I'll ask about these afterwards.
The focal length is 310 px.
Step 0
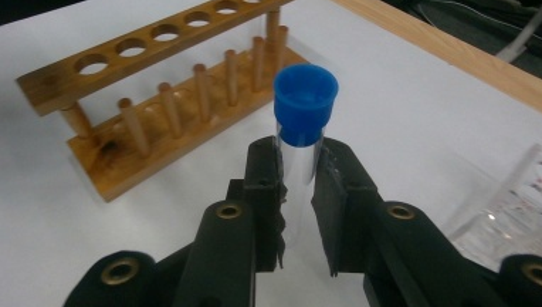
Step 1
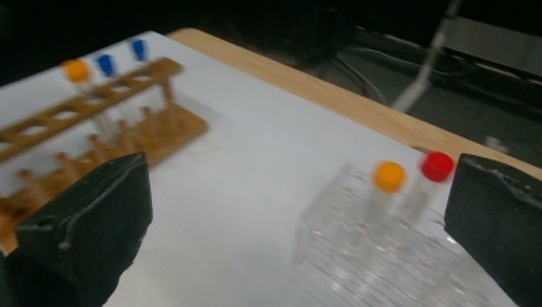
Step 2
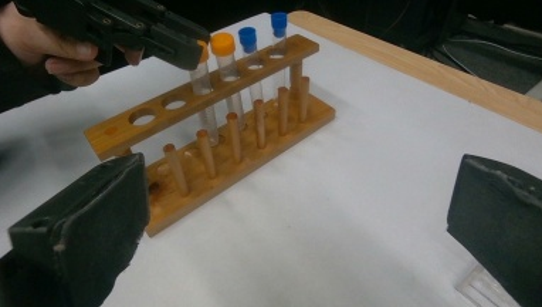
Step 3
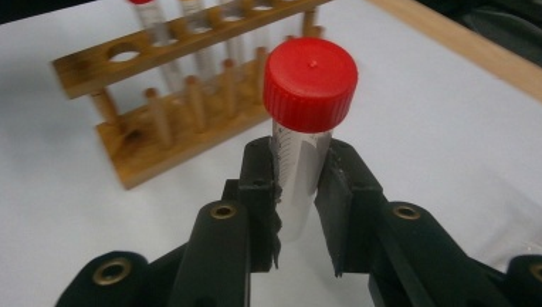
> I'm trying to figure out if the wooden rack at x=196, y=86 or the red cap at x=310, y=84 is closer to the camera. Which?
the red cap
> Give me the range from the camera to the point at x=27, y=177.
24.8 centimetres
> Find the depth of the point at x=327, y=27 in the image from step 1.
166.4 centimetres
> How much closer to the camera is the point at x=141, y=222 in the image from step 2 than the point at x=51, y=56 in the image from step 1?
79.8 centimetres
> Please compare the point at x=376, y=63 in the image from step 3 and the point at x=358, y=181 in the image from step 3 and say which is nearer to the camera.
the point at x=358, y=181 in the image from step 3
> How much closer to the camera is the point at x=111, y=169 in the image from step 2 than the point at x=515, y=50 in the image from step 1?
126.2 centimetres
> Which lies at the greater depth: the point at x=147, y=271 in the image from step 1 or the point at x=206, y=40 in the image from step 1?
the point at x=206, y=40 in the image from step 1
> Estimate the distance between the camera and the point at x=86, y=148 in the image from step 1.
37.6 centimetres
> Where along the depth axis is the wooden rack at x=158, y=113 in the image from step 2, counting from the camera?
25.5 centimetres
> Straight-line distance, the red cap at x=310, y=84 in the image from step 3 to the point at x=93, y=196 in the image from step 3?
23.8 centimetres
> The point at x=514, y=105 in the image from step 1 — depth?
158.8 centimetres
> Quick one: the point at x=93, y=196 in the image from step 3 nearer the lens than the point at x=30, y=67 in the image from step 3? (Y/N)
Y
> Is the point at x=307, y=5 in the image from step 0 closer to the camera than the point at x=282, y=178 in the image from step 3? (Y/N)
N
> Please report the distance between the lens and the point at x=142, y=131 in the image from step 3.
26.2 centimetres
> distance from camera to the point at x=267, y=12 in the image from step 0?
27.9 centimetres
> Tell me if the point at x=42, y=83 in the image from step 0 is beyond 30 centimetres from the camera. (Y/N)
N
